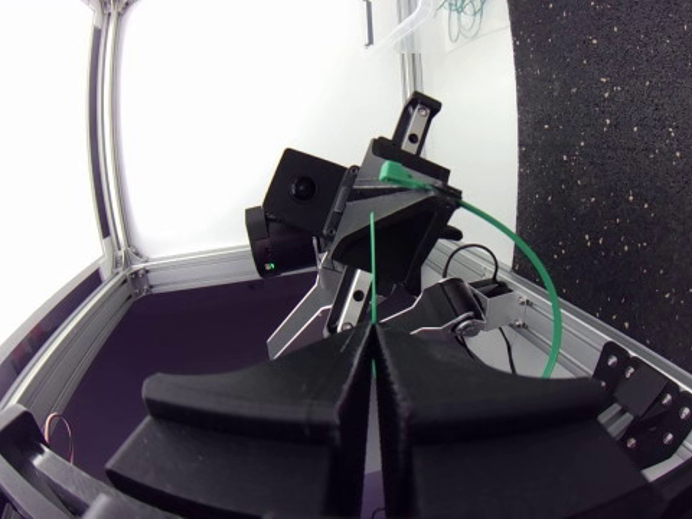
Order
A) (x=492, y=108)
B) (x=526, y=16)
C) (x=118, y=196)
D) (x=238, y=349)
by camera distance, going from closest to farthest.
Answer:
1. (x=526, y=16)
2. (x=492, y=108)
3. (x=118, y=196)
4. (x=238, y=349)

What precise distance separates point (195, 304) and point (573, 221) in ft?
9.487

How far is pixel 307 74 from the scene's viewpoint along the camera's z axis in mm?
669

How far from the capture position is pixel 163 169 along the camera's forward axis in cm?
66.1

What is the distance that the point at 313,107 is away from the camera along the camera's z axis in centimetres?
69.8

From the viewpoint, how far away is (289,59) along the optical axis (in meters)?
0.647

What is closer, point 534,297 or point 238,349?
point 534,297

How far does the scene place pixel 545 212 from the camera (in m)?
0.392

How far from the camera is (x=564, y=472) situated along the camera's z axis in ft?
0.100

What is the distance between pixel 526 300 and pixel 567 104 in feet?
0.933

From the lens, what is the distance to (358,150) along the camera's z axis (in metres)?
0.754

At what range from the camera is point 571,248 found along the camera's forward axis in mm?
353

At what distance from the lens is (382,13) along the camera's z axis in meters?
0.650

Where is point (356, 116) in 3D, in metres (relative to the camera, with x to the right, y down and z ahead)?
(0.021, -0.340, 0.726)

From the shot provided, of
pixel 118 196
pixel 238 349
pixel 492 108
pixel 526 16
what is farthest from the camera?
pixel 238 349

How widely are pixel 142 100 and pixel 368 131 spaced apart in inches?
22.20

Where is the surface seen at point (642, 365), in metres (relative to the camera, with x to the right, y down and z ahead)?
(0.305, 0.119, 0.224)

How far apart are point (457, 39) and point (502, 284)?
47.1 centimetres

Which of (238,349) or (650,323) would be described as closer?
(650,323)

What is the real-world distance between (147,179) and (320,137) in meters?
0.429

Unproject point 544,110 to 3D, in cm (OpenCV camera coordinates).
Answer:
(26.4, -20.1, 34.9)

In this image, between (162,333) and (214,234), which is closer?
(214,234)

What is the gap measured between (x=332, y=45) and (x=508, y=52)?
432 mm
